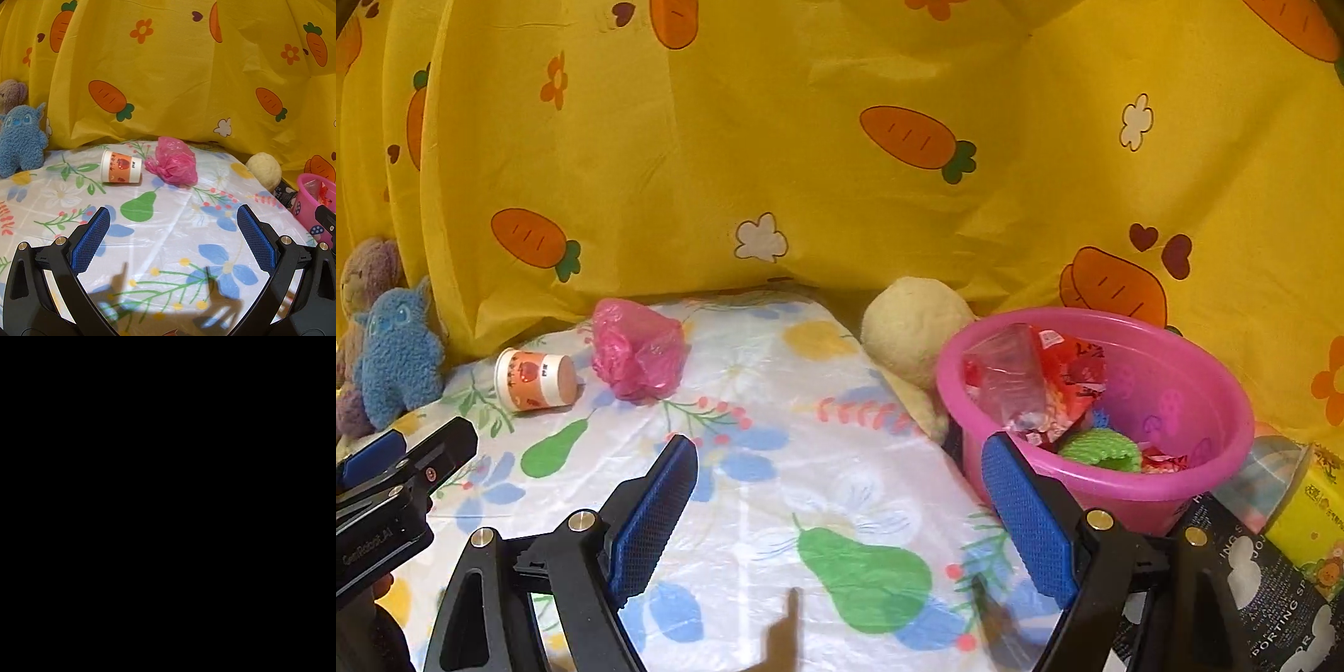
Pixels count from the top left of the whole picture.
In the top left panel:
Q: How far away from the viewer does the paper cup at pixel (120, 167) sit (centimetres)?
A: 30.0 cm or so.
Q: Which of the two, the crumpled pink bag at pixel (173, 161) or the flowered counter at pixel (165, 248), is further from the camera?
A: That would be the crumpled pink bag.
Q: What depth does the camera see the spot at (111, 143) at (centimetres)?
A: Roughly 47.4 cm.
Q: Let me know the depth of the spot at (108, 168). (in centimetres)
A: It's roughly 29.2 cm from the lens.
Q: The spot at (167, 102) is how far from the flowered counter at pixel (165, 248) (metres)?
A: Estimated: 0.348 m.
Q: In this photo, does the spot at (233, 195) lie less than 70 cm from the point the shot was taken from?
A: Yes
